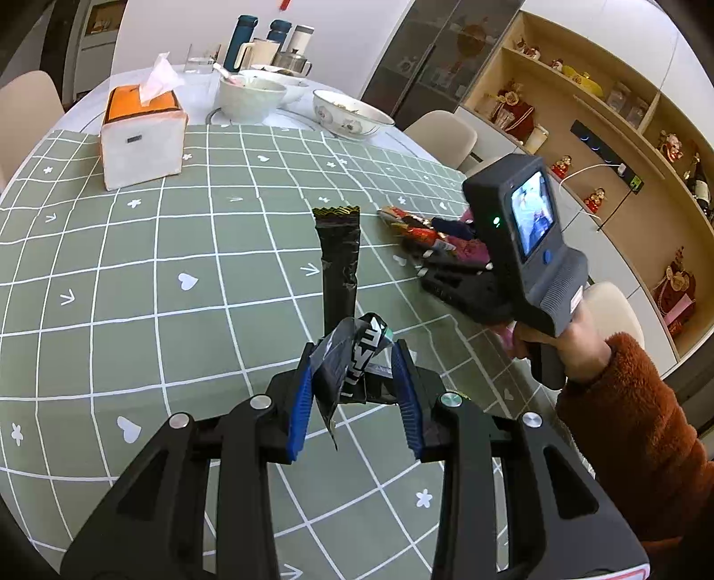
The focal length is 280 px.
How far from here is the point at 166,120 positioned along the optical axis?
17.2 centimetres

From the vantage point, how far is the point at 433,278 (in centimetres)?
22.5

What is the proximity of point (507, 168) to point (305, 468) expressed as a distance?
218mm

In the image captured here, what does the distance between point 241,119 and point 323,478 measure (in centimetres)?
47.0

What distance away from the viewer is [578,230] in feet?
2.773

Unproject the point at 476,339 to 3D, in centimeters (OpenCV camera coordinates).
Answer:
(12.3, 5.5, 25.3)

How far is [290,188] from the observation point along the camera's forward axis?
11.16 inches

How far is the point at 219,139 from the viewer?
0.298 metres

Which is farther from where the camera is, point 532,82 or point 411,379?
point 532,82

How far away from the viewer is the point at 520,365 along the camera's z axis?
25.9 cm

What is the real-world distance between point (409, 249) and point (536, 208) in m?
0.158

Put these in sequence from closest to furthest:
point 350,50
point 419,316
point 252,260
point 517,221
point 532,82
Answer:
point 517,221 → point 252,260 → point 419,316 → point 532,82 → point 350,50

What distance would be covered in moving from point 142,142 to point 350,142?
0.367m

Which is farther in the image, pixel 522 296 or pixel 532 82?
pixel 532 82

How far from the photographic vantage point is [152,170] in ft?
0.652

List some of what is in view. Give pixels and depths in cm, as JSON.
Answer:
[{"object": "green checked tablecloth", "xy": [178, 249], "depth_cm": 17.6}, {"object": "red wrapper", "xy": [408, 225], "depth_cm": 29.5}, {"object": "long black stick wrapper", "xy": [340, 263], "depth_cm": 10.5}]

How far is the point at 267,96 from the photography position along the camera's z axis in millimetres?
334

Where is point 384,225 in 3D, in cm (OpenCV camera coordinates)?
(3.5, -6.8, 31.1)
